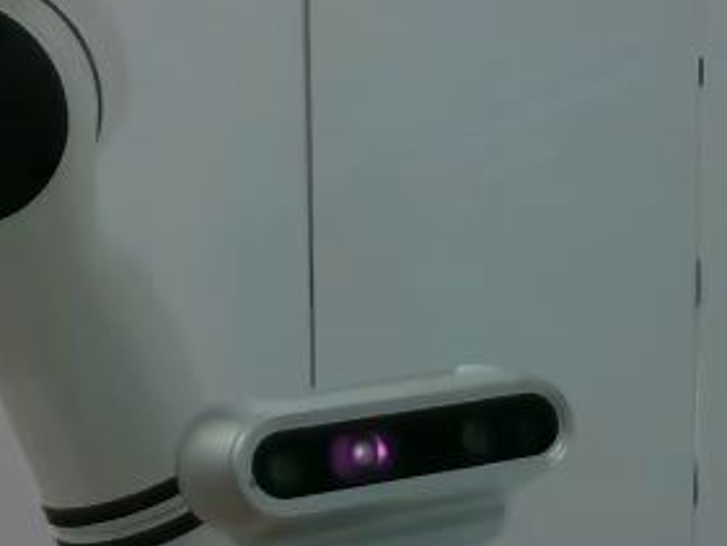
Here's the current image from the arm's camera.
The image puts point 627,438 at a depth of 1.22 metres.
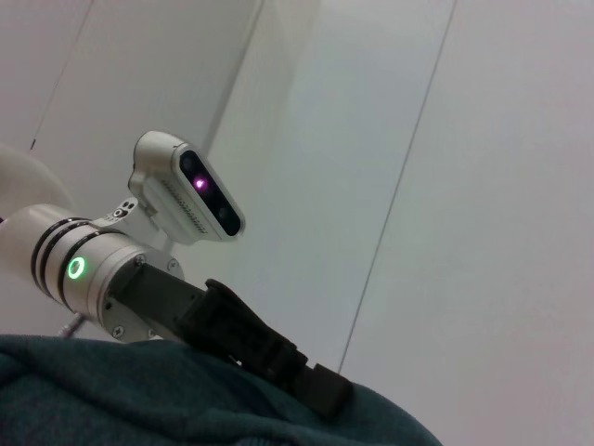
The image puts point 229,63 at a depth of 1.30 metres.
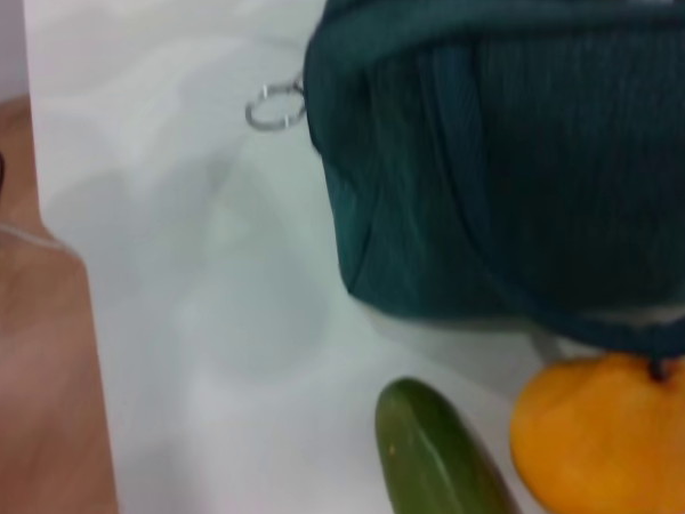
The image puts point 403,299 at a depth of 0.34 metres.
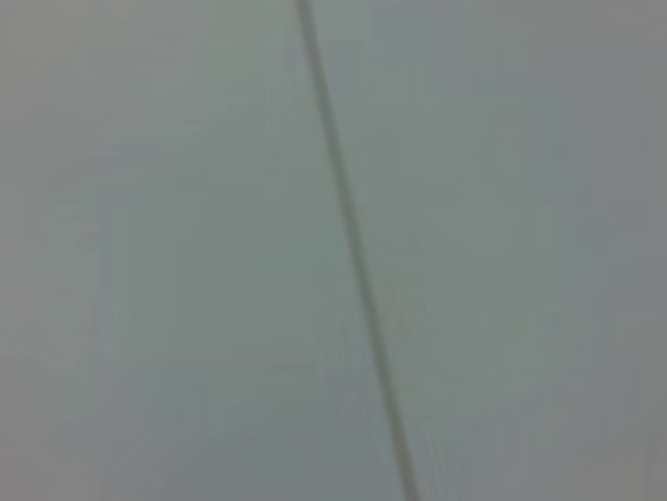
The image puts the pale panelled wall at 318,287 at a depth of 0.56 metres.
